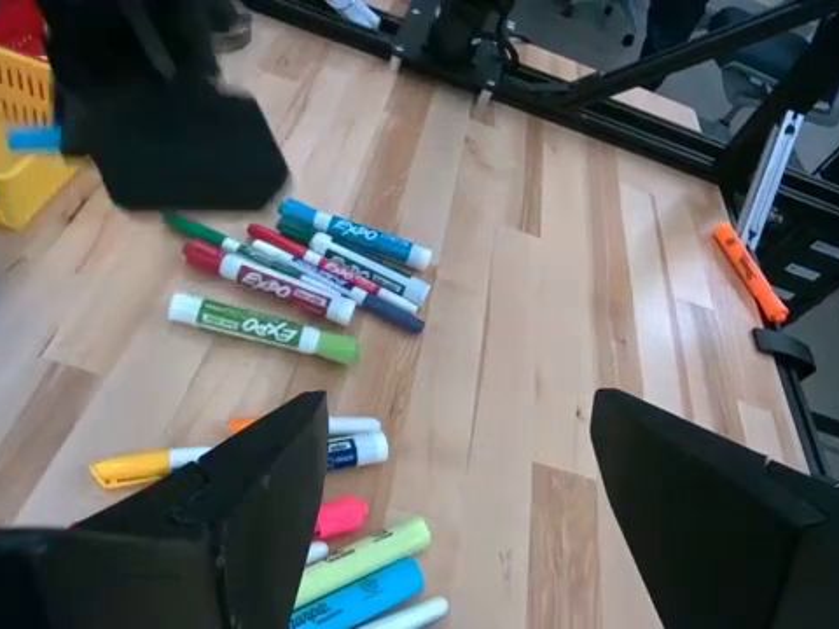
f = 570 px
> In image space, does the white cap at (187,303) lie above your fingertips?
Yes.
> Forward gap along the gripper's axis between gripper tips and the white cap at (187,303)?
Close to 9.4 in.
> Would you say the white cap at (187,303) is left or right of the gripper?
Left for the white cap at (187,303).
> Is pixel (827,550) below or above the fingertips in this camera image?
Pixel (827,550) appears below the fingertips in the camera image.
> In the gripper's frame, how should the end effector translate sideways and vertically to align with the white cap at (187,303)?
Move 6.0 in left and 2.2 in down.
